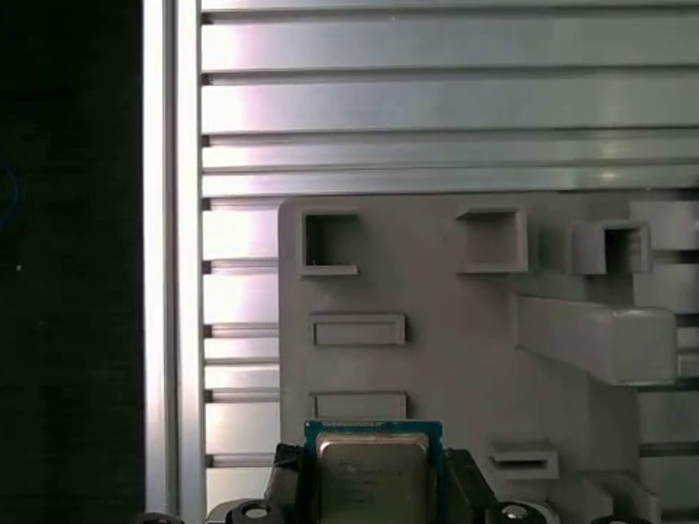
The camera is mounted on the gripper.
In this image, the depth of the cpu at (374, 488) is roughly 0.15 meters.
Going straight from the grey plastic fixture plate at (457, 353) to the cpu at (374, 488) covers 0.21 meters.
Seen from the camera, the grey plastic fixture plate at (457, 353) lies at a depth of 0.35 meters.
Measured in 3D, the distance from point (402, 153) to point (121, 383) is 1.04 meters.
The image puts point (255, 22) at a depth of 0.36 meters.
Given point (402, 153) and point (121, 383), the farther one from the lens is point (121, 383).
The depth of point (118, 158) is 1.21 meters.
